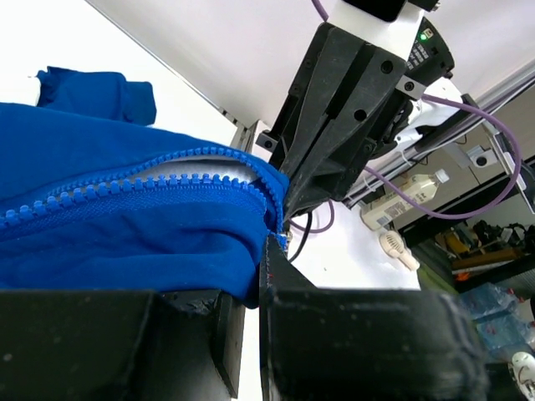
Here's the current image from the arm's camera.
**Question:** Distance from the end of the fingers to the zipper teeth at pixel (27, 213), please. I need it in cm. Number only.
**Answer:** 8.7

